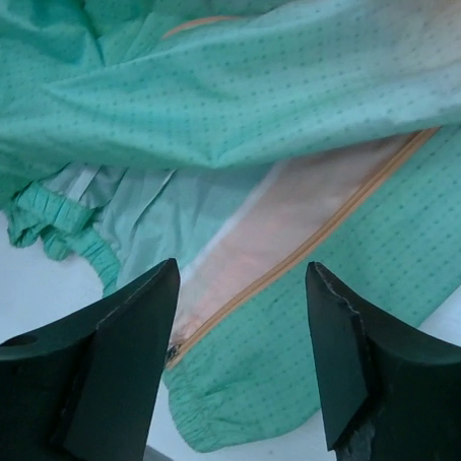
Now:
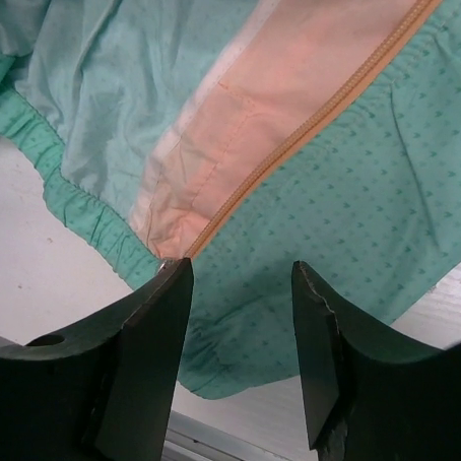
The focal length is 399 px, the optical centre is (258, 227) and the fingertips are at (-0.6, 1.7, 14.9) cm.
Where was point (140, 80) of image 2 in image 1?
[172, 233]
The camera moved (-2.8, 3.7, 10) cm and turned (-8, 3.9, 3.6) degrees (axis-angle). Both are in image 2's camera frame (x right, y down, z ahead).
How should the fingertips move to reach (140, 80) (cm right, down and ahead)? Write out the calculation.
In image 1: (172, 233)
Lens distortion: small
With the camera's turn undone = (172, 233) rotated by (8, -3.9, -3.6) degrees = (141, 183)
Shift in y = 183 - 80 = 103 px
Pixels from centre = 183 - 227 = -44 px
Depth = (focal length · move down - pixels from centre · move ahead) / shift = (399 · 3.7 - (-44) · 10) / 103 = (1476.3 - (-440)) / 103 = 1916.3 / 103 = 18.6 cm
Right of the camera = (x - centre x) · depth / focal length = (140 - 258) · 18.6 / 399 = -5.5 cm
Down from the camera = (y - centre y) · depth / focal length = (80 - 227) · 18.6 / 399 = -6.9 cm
From the fingertips = (right, down, depth) - fingertips = (-5.5, -6.9, 18.6) - (-0.6, 1.7, 14.9) = (-4.9, -8.6, 3.7) cm
Would closing now pinch that exact spot? no
